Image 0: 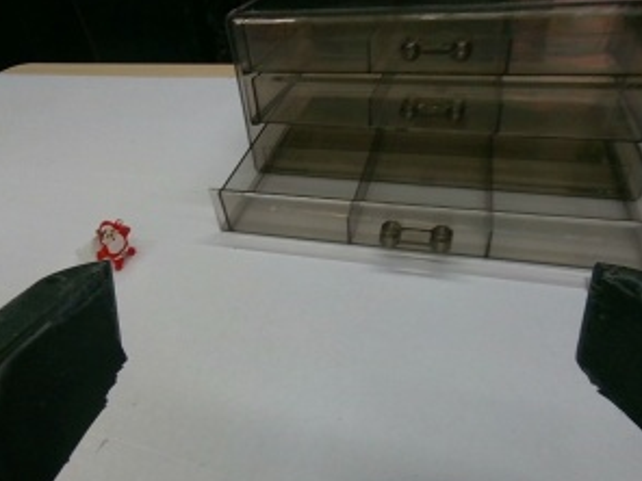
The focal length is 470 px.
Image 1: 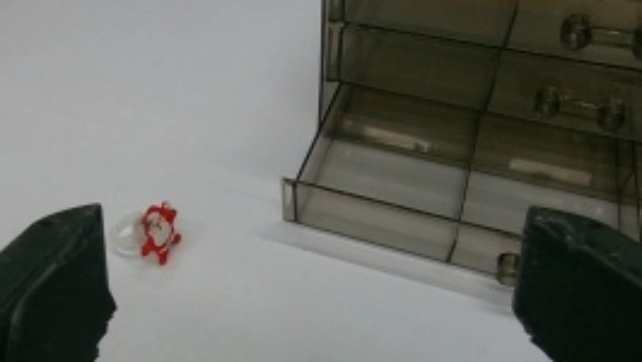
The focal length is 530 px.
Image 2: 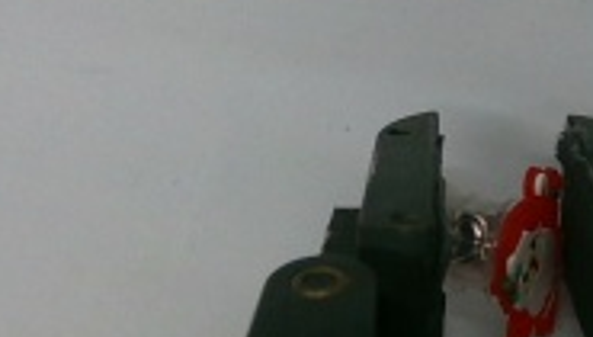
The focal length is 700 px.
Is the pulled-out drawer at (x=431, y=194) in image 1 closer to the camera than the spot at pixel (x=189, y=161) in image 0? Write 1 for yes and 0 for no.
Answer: 1
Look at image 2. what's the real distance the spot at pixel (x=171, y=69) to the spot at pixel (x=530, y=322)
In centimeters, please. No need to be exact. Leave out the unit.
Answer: 8
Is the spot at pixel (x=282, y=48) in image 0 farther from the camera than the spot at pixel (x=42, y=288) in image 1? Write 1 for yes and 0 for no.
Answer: 1
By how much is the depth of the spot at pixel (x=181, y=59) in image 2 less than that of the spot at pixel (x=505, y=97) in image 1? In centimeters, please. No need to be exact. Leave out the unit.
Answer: 11
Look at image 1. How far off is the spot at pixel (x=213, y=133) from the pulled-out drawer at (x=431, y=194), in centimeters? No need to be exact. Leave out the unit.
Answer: 13
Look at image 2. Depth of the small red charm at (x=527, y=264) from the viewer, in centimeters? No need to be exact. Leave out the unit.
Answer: 8
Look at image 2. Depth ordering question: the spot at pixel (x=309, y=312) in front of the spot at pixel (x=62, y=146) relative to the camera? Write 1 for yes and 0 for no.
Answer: 1
